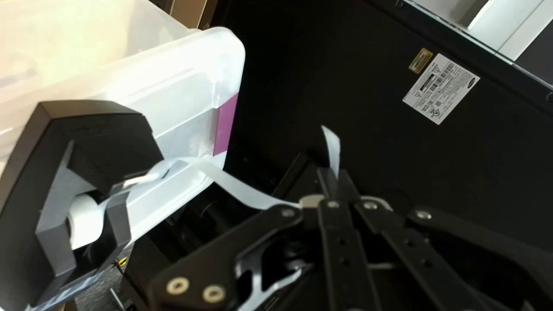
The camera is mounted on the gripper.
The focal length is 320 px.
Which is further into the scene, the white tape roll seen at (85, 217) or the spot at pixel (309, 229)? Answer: The farther one is the white tape roll seen at (85, 217).
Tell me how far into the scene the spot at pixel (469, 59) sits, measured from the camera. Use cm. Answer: Roughly 47.9 centimetres from the viewpoint.
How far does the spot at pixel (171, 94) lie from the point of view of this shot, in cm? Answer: About 27.4 centimetres.
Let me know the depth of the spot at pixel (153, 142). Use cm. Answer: It's 20.3 centimetres away.
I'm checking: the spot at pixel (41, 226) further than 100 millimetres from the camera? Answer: Yes.
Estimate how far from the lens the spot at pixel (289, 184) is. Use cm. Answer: Around 71.5 centimetres.
